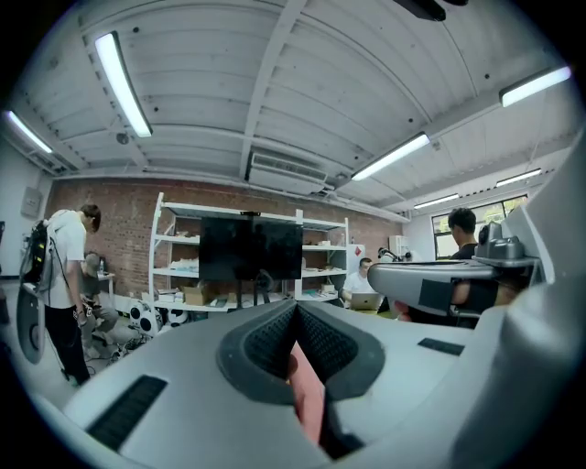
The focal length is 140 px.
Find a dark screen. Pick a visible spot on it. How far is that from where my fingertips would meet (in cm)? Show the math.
Where the fingertips would meet: at (303, 296), depth: about 11.0 cm
Dark screen: at (249, 249), depth: about 153.0 cm
Forward = object depth - fingertip depth = 153.0 - 11.0 = 142.0 cm
Right of the fingertips: about -51.4 cm
Down from the fingertips: about 13.7 cm
Straight-line distance = sqrt(forward^2 + right^2 + down^2) = sqrt(142.0^2 + (-51.4)^2 + 13.7^2) = 151.6 cm
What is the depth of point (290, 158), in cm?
207.7
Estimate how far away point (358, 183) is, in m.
2.83
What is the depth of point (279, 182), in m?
2.33
